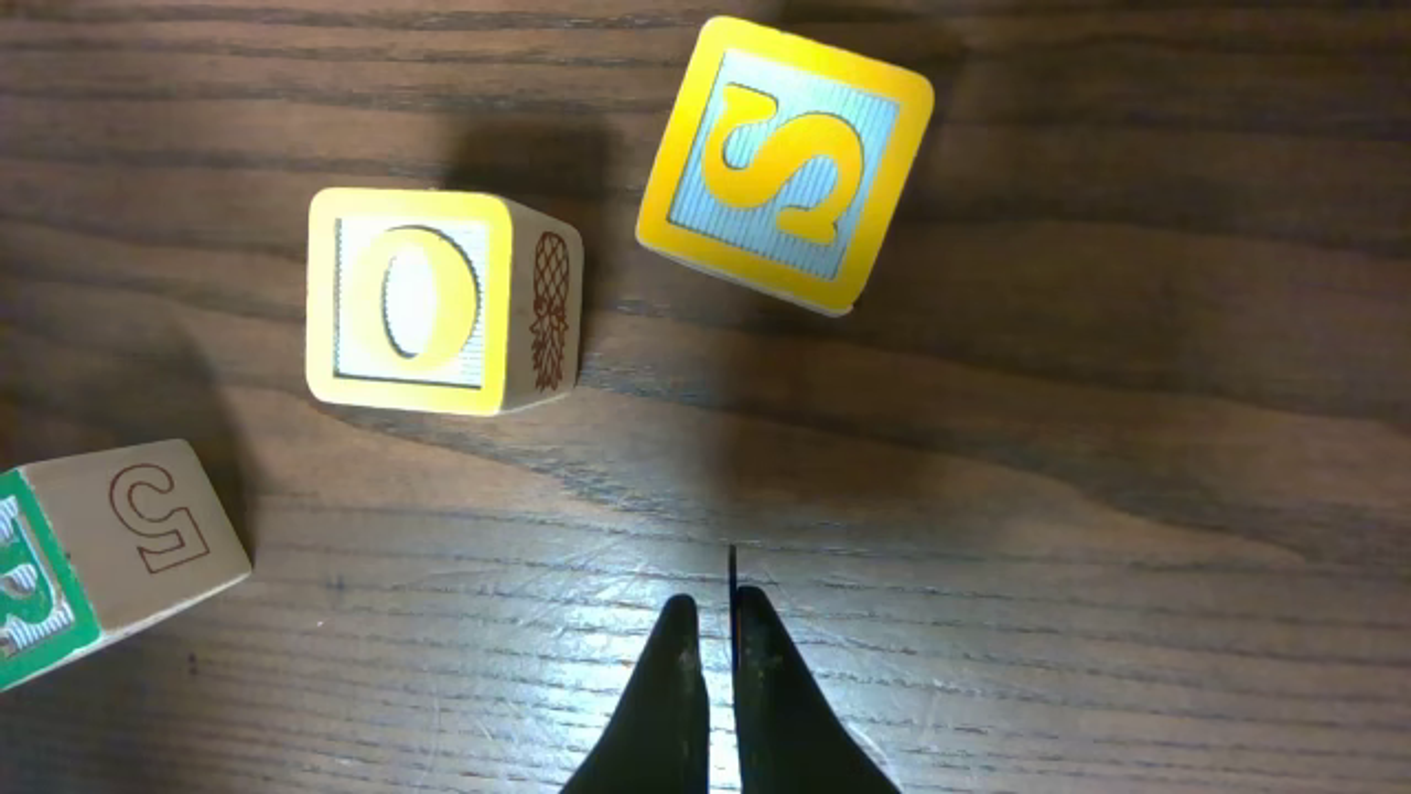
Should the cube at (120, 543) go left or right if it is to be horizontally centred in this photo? right
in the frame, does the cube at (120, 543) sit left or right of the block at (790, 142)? left
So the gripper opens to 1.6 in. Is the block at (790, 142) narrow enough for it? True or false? true
